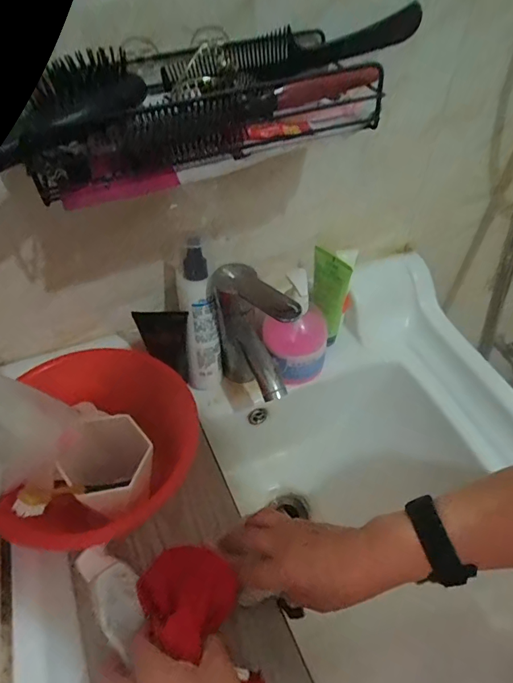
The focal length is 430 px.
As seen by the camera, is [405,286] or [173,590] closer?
[173,590]

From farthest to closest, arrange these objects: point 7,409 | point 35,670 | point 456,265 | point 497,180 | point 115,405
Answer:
point 456,265, point 497,180, point 115,405, point 35,670, point 7,409

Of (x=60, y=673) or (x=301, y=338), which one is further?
(x=301, y=338)

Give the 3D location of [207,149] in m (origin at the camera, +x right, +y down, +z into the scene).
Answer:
(-0.037, -0.145, 0.327)

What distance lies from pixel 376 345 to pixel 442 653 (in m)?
0.35

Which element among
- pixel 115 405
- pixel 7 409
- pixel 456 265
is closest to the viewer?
pixel 7 409

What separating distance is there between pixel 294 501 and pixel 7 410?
417 millimetres

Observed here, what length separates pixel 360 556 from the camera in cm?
35.7

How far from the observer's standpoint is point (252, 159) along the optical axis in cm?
33.5

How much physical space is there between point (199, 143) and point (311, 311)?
276mm

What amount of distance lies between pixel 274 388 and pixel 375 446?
0.20 m

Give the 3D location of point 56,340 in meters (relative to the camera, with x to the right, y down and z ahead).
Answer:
(-0.241, -0.002, 0.521)

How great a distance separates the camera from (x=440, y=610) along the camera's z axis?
429 millimetres

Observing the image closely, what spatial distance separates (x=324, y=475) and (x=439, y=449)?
0.16 metres

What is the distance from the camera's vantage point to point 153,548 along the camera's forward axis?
0.44 m

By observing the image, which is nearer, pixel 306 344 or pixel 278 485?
pixel 306 344

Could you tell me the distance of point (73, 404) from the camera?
1.688ft

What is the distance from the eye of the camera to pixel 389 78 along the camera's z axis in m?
0.42

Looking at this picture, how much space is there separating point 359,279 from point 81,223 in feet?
1.18

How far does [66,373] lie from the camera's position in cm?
50.6

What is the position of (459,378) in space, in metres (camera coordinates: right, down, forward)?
(0.265, 0.048, 0.565)

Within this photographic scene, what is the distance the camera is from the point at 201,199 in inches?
17.96

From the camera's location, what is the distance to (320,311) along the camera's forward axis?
0.56 m
